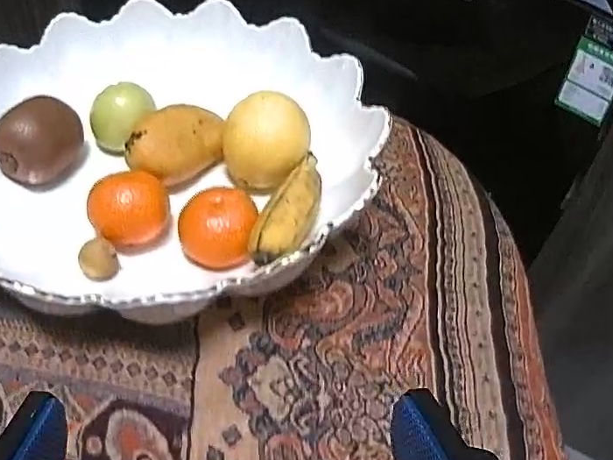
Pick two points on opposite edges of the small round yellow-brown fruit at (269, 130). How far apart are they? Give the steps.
Physical span ≈ 6.1 cm
Endpoints: (230, 175), (296, 102)
Span in the image = √((296 - 230)² + (175 - 102)²) = 98 px
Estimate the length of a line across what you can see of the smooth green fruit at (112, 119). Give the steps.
Physical span ≈ 4.6 cm
Endpoints: (96, 140), (138, 86)
Span in the image = √((138 - 96)² + (140 - 86)²) = 68 px
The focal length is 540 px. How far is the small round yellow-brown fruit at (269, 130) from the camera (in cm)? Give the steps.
Distance = focal length × physical span / span in the image = 540 × 6.1 / 98 = 33.6 cm
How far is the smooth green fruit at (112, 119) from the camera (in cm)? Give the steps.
Distance = focal length × physical span / span in the image = 540 × 4.6 / 68 = 36.5 cm
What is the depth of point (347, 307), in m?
0.301
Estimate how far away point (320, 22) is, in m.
0.463
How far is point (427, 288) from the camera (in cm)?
30.8
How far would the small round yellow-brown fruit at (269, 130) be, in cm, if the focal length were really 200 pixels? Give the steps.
Distance = focal length × physical span / span in the image = 200 × 6.1 / 98 = 12.4 cm
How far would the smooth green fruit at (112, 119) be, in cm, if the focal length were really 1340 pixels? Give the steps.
Distance = focal length × physical span / span in the image = 1340 × 4.6 / 68 = 90.6 cm
